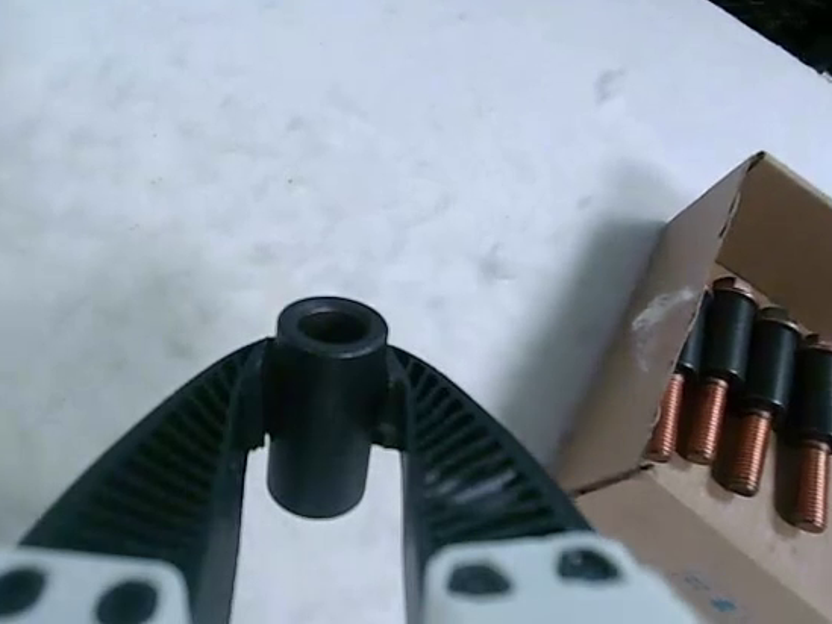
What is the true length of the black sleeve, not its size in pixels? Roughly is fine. approx. 4 centimeters
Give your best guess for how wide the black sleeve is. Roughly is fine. approx. 2 centimeters
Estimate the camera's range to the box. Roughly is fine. approx. 20 centimeters
